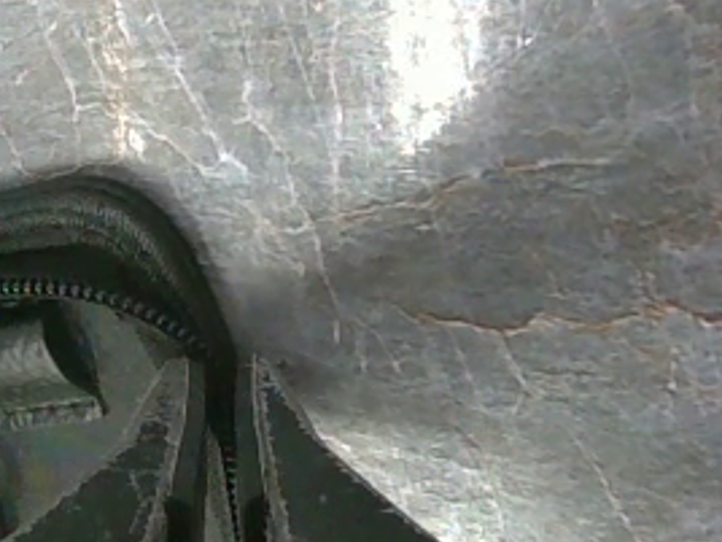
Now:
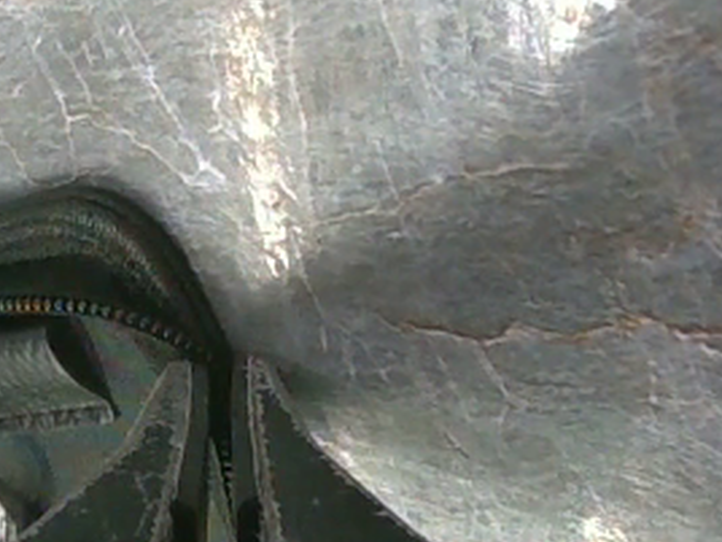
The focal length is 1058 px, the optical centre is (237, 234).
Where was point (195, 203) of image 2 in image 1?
[210, 195]
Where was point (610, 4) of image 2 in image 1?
[668, 8]
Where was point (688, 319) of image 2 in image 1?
[713, 308]
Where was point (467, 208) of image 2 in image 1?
[502, 202]
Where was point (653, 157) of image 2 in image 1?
[695, 154]
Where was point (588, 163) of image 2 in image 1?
[630, 158]
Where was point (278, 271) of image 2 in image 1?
[295, 263]
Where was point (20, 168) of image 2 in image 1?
[15, 158]
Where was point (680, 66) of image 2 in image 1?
out of view
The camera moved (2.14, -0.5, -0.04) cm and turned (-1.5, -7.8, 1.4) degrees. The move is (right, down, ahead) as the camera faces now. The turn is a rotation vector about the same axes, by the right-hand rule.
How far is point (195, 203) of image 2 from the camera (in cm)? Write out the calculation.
Same point in image 1: (210, 195)
Lens distortion: small
With the camera's turn undone = (210, 195) rotated by (1.5, 7.8, -1.4) degrees = (353, 166)
Disparity in x = 353 − 195 = 158 px
Pixels from centre = 353 − 237 = 116 px
Depth = (focal length × move right − pixels from centre × move ahead) / disparity = (1058 × 2.14 − 116 × (-0.04)) / 158 = (2264.12 − (-4.64)) / 158 = 2268.76 / 158 = 14.4 cm
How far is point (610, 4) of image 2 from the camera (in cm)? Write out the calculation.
Same point in image 1: (668, 8)
Lens distortion: small
With the camera's turn undone = (668, 8) rotated by (1.5, 7.8, -1.4) degrees = (844, -51)
Disparity in x = 844 − 610 = 234 px
Pixels from centre = 844 − 237 = 607 px
Depth = (focal length × move right − pixels from centre × move ahead) / disparity = (1058 × 2.14 − 607 × (-0.04)) / 234 = (2264.12 − (-24.28)) / 234 = 2288.4 / 234 = 9.8 cm
